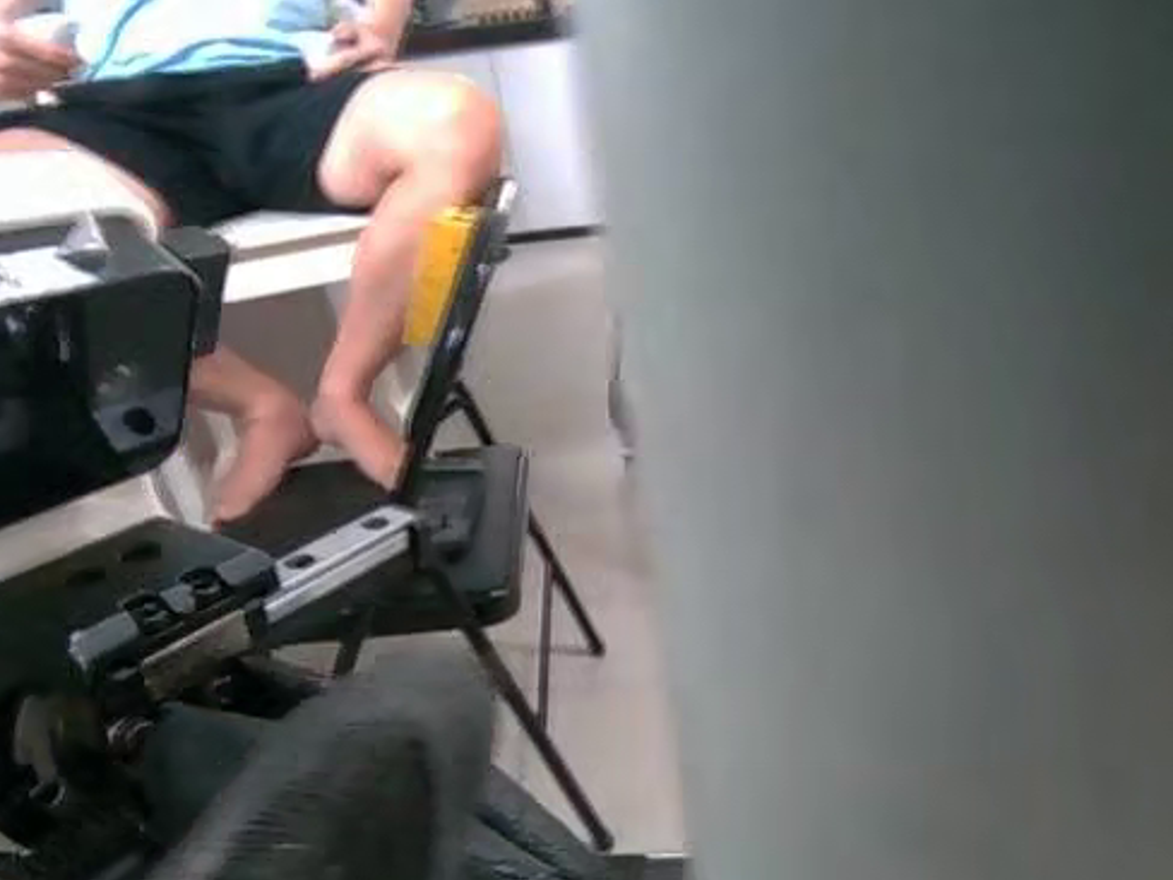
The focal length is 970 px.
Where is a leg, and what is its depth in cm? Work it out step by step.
Position in the image: (412, 150)
Endpoints: (320, 436), (438, 75)
Apparent size = √((438 - 320)² + (436 - 75)²) = 380 px
Real size ≈ 37.8 cm
Depth = focal length · real size / apparent size = 970 · 37.8 / 380 = 96.5 cm
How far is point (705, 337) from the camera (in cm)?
6.6
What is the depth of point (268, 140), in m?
0.982
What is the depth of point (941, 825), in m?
0.074
